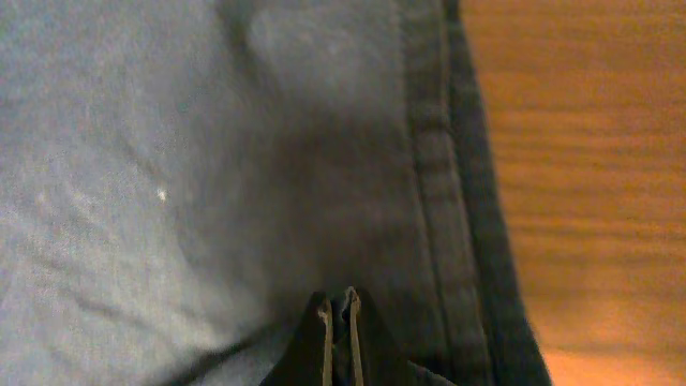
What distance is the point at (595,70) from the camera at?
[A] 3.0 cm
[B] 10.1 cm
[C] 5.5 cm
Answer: [B] 10.1 cm
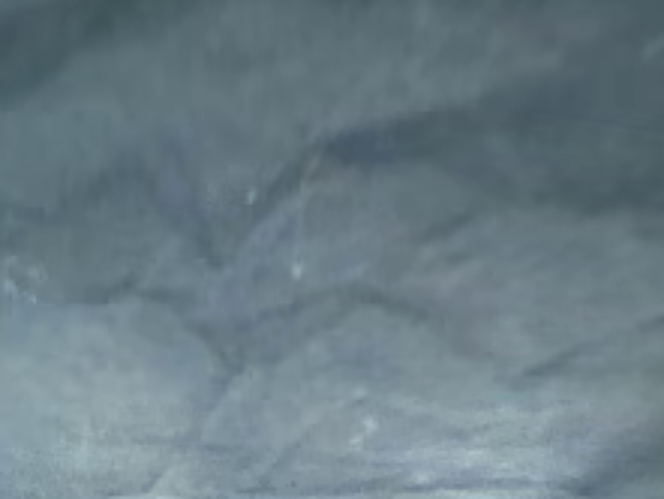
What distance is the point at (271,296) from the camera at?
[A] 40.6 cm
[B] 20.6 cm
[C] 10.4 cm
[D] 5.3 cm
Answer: [B] 20.6 cm
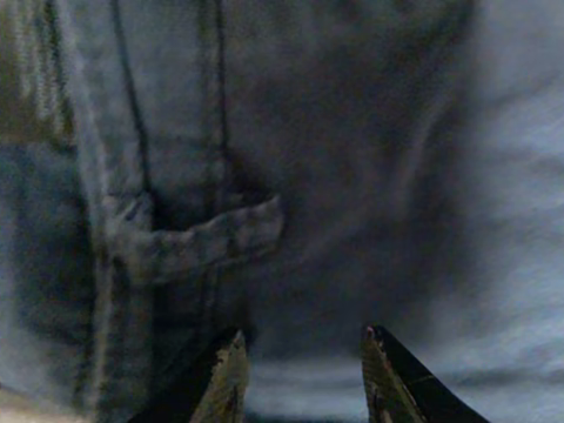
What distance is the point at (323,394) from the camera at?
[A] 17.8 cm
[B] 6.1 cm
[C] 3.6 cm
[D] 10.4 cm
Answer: [D] 10.4 cm
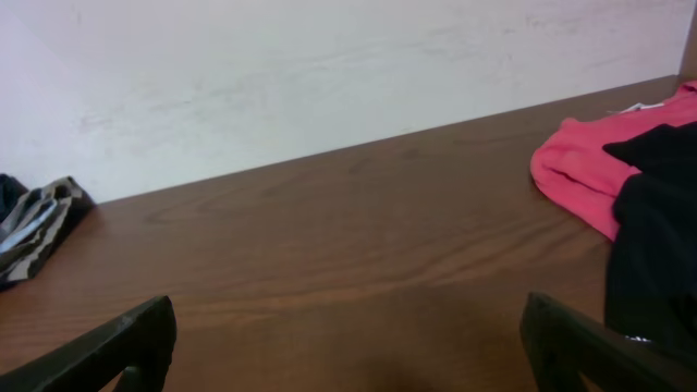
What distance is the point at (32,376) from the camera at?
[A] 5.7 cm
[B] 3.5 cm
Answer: [A] 5.7 cm
